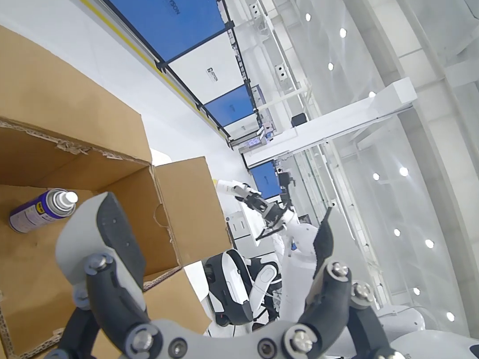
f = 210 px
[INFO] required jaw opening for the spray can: 4.3 cm.
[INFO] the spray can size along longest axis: 11.1 cm.
